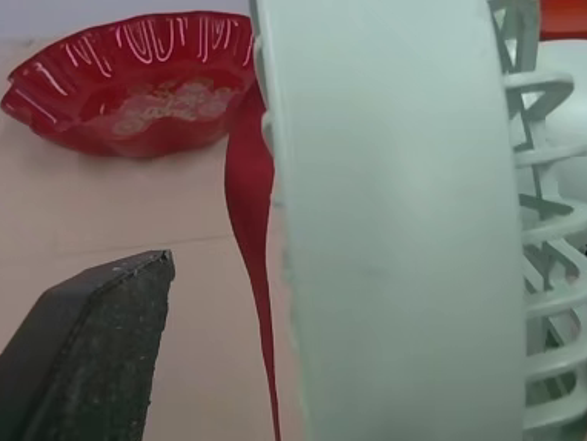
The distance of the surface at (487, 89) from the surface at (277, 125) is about 0.9 inches.
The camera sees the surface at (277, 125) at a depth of 2.5 inches.
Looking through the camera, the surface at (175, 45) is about 23.5 inches away.
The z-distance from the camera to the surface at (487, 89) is 2.5 inches.
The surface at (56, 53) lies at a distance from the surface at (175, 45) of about 4.2 inches.
